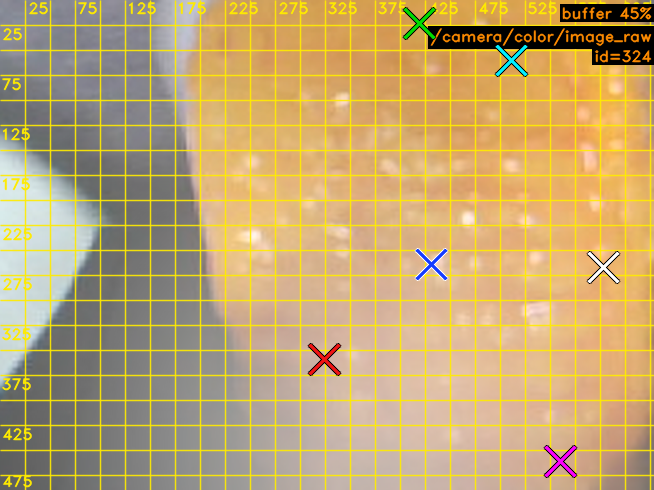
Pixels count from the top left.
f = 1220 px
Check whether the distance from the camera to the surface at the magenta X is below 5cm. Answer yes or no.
No.
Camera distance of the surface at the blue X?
9.3cm.
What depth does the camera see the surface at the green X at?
9.2cm.
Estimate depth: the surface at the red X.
9.8cm.
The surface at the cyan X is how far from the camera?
9.1cm.
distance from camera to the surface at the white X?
9.5cm.
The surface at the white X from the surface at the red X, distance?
2.3cm.
